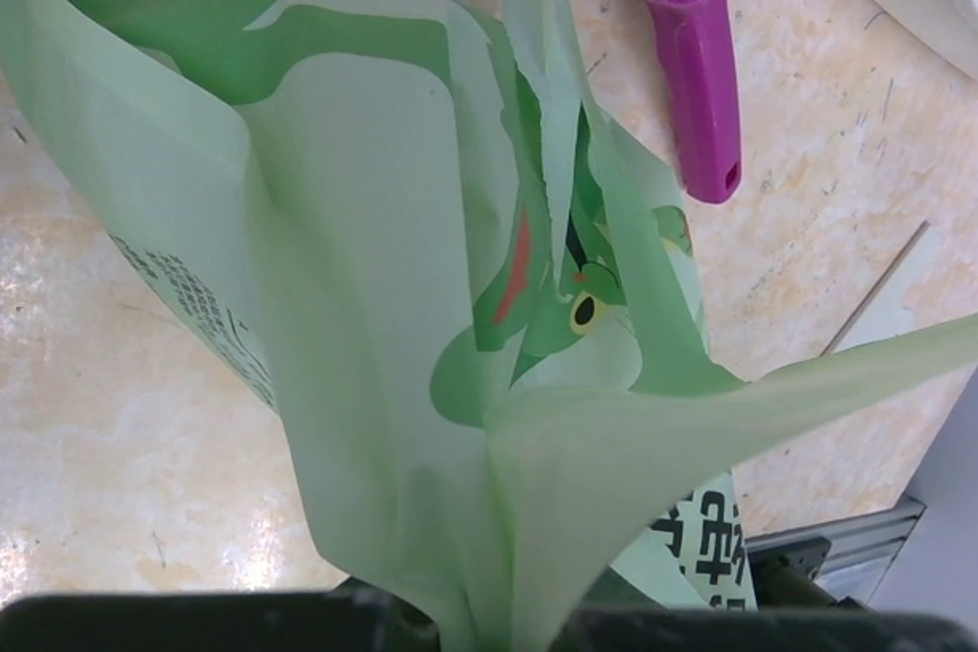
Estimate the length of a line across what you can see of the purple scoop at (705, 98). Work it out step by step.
Physical size ≈ 2.8 cm
Endpoints: (670, 104), (737, 93)
Size in the image = √((737 - 670)² + (104 - 93)²) = 68 px
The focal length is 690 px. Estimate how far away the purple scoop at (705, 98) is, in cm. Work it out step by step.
Distance from the camera = focal length · physical size / size in the image = 690 · 2.8 / 68 = 28.4 cm
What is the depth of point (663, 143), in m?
0.323
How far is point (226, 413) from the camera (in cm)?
26.8
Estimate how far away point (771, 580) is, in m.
0.594
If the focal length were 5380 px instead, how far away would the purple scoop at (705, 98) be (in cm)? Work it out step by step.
Distance from the camera = focal length · physical size / size in the image = 5380 · 2.8 / 68 = 221.5 cm
